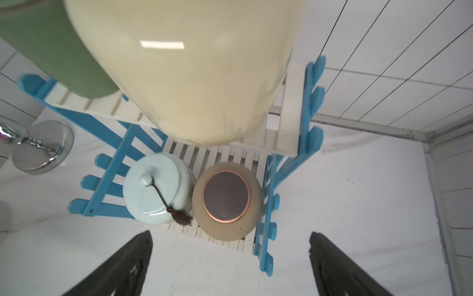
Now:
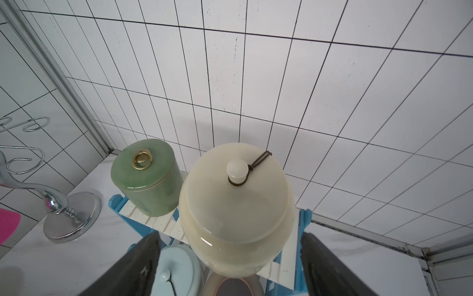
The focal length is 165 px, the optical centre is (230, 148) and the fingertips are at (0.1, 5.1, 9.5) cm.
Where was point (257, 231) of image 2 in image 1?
out of view
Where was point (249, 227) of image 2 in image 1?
out of view
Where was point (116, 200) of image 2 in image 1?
[36, 84]
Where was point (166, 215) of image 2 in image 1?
[112, 96]
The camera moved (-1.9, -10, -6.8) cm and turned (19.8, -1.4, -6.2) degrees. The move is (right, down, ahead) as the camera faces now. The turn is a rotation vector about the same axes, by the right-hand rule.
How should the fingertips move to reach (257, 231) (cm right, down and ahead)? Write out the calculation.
Match in image 1: out of view, so can't triangulate
Depth by eye ≈ 13.7 cm
Right of the camera ≈ 2.2 cm
Down from the camera ≈ 6.4 cm
From the fingertips = (right, down, depth) − fingertips = (2.2, 6.4, 13.7) − (0.1, 5.1, 9.5) = (2.1, 1.3, 4.2) cm
Between the fingers? no
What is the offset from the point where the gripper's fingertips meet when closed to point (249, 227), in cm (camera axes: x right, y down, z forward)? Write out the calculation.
Match in image 1: out of view, so can't triangulate
Depth by eye ≈ 13.8 cm
Right of the camera ≈ 1.6 cm
Down from the camera ≈ 6.1 cm
From the fingertips = (right, down, depth) − fingertips = (1.6, 6.1, 13.8) − (0.1, 5.1, 9.5) = (1.5, 1.0, 4.3) cm
Between the fingers? no
